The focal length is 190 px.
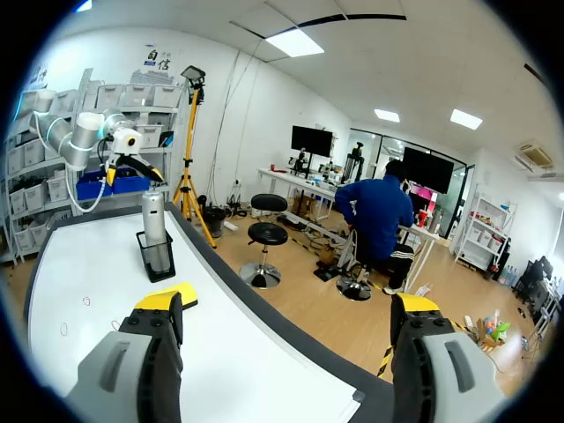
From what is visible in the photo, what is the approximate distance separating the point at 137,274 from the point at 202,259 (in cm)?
19.1

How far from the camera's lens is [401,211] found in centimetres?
114.9

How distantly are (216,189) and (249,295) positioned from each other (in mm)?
2701

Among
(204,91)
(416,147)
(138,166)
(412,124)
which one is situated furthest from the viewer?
(416,147)

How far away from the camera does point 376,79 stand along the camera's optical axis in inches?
86.67

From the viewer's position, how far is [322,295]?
4.949 ft

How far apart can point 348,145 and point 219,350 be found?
6319 millimetres

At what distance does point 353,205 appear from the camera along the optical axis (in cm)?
152.1

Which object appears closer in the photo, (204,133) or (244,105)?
(204,133)

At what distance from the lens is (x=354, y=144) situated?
547.9cm

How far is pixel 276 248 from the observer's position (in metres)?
2.14

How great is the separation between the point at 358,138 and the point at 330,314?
219.69 inches

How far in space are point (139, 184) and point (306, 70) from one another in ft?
10.46

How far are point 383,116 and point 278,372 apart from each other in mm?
5276

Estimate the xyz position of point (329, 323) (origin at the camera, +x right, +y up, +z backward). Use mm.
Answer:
(321, -816, -1210)

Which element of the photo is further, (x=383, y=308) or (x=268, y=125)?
(x=268, y=125)

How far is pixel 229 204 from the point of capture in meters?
2.97

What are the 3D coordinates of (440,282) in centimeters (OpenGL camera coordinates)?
(222.5, -96.5, -187.5)

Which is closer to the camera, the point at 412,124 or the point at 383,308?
the point at 383,308

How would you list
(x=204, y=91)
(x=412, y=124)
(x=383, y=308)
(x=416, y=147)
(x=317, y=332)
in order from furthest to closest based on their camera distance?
(x=416, y=147), (x=412, y=124), (x=204, y=91), (x=383, y=308), (x=317, y=332)

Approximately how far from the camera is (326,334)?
111.4 cm

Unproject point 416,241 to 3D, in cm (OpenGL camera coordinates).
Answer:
(227.3, -44.1, -266.3)

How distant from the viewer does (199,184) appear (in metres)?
2.55
